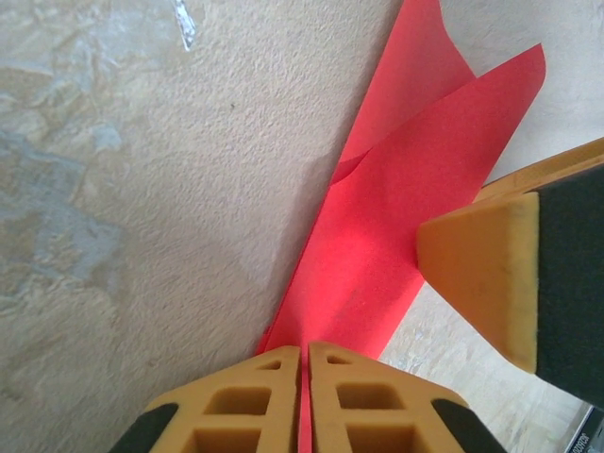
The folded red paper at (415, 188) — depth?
4.3 inches.
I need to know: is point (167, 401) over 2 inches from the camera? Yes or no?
yes
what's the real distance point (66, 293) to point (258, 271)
roughly 1.5 inches
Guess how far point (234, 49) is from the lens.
Its depth is about 2.8 inches.
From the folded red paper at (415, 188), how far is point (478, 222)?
They're about 1.3 inches apart.
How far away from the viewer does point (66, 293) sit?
Point (66, 293) sits about 2.4 inches away.
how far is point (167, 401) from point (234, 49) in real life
I'd say 2.6 inches.
